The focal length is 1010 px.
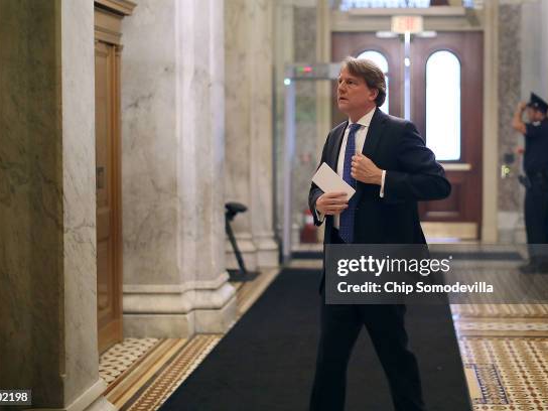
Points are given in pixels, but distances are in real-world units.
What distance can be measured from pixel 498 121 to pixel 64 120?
9.02 meters

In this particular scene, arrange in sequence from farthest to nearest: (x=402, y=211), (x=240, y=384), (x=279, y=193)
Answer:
(x=279, y=193) > (x=240, y=384) > (x=402, y=211)

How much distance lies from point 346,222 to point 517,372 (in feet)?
8.08

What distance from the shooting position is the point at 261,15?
10.6m

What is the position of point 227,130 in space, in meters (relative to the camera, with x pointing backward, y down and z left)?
(-10.27, -0.76, 0.48)

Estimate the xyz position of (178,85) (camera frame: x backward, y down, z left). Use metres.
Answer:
(-6.66, -0.79, 0.63)

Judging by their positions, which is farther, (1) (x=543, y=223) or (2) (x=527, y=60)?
(2) (x=527, y=60)

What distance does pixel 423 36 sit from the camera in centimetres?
1215

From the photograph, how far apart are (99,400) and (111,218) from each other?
81.0 inches

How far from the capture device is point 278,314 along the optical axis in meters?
7.79

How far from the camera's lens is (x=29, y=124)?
417cm

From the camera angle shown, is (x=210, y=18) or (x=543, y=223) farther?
(x=543, y=223)

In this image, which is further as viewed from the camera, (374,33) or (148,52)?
(374,33)

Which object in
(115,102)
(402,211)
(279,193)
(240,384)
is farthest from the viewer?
(279,193)

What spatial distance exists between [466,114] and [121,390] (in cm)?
816

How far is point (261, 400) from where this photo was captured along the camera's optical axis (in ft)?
16.6

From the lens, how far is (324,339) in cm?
378

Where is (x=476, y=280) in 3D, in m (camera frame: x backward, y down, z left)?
(-9.99, 0.74, -2.01)

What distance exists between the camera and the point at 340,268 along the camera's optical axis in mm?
3769

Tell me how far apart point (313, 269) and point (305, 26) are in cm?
339

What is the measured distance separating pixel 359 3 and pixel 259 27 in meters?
2.50

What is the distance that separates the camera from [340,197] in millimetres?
3706

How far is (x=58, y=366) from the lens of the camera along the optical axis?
4.21m
